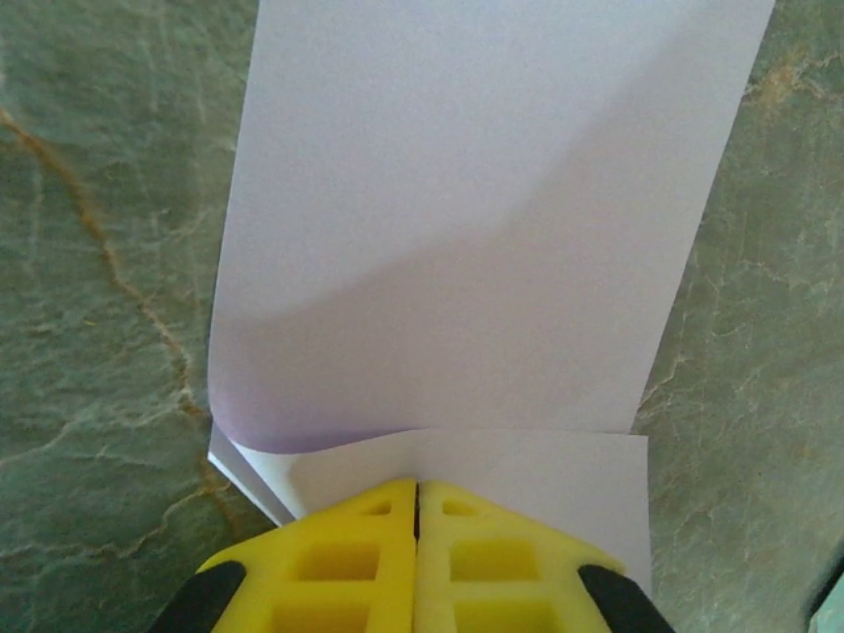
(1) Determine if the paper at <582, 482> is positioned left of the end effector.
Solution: No.
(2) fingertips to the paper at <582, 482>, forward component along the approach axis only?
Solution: Approx. 24 mm.
